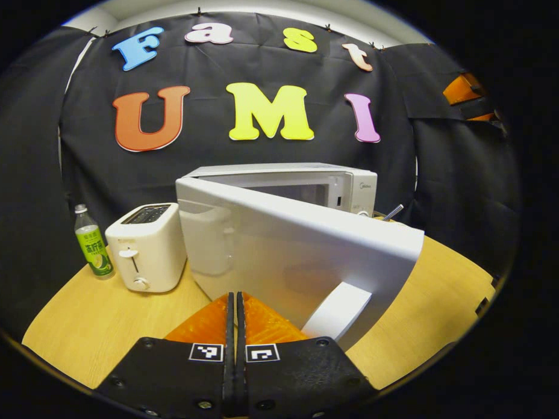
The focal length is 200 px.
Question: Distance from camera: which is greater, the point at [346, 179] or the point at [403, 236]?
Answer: The point at [346, 179] is further.

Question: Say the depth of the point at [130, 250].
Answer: About 24.2 cm.

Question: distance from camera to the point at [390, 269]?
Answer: About 8.8 cm.

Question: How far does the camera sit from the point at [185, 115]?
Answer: It's 54.4 cm away.

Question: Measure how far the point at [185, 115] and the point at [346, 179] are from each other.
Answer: Looks like 57.5 cm.

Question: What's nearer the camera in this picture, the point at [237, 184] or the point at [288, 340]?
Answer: Going with the point at [288, 340].

